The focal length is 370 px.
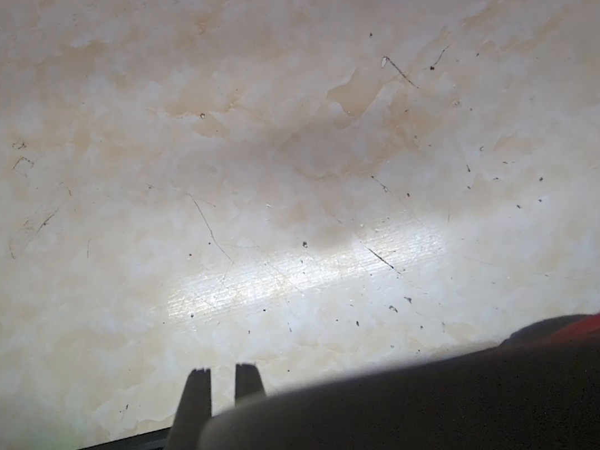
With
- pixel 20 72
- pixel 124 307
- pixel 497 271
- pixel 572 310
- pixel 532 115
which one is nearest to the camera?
pixel 20 72

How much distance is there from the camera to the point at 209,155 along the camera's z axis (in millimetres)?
279

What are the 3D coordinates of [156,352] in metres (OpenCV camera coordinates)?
(-0.120, 0.098, 0.303)

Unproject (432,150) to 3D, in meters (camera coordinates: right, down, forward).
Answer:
(0.099, -0.057, 0.320)

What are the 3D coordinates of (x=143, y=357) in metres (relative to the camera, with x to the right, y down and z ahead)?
(-0.130, 0.102, 0.302)

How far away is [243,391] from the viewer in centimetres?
9.1

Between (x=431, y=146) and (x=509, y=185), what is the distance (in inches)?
2.82

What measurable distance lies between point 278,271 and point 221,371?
93mm

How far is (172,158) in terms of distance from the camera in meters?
0.27

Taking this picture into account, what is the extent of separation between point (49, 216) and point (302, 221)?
7.88 inches

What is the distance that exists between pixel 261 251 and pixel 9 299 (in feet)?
0.68

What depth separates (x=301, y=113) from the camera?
289mm

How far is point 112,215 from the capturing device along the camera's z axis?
271mm

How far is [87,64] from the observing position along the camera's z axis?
24.3 centimetres

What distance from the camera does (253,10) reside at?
0.867 ft

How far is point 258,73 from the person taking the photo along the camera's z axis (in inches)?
10.82

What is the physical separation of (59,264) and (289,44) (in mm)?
241

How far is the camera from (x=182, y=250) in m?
0.29

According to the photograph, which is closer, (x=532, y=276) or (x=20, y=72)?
(x=20, y=72)

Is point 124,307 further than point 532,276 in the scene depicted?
No

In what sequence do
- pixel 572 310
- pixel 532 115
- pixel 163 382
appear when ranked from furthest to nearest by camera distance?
pixel 572 310
pixel 532 115
pixel 163 382

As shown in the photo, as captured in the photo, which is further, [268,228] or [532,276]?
[532,276]

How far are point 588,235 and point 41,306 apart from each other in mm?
447
